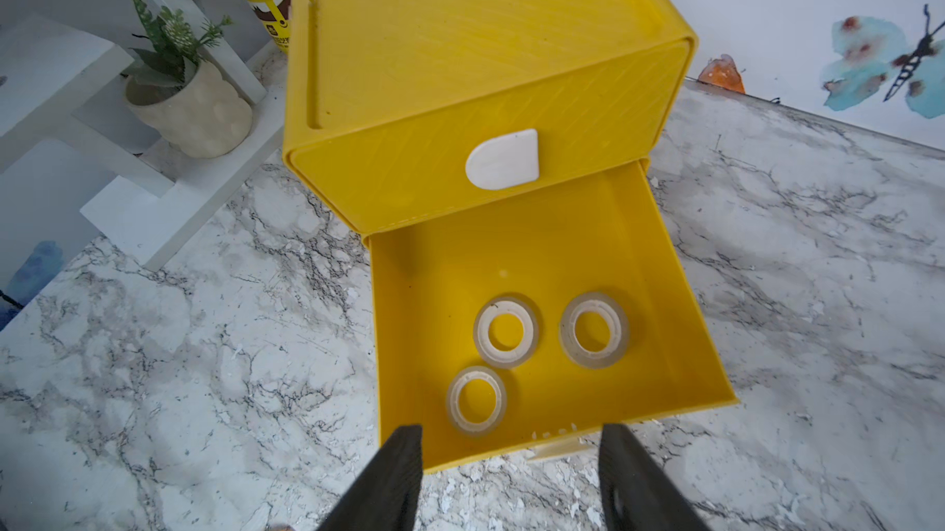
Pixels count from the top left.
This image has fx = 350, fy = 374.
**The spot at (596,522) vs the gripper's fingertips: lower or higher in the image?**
lower

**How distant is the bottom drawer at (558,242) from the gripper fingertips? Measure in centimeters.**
19.3

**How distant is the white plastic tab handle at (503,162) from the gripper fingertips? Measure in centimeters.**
12.1

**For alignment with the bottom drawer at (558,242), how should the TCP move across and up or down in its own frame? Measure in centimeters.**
right: 4.4, down: 3.0

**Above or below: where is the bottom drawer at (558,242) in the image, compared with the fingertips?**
above

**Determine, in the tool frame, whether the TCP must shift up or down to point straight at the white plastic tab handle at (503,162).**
up

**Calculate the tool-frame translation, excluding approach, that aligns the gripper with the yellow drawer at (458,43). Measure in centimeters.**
left: 2.1, up: 9.6

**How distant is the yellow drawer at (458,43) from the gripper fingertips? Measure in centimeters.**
15.7

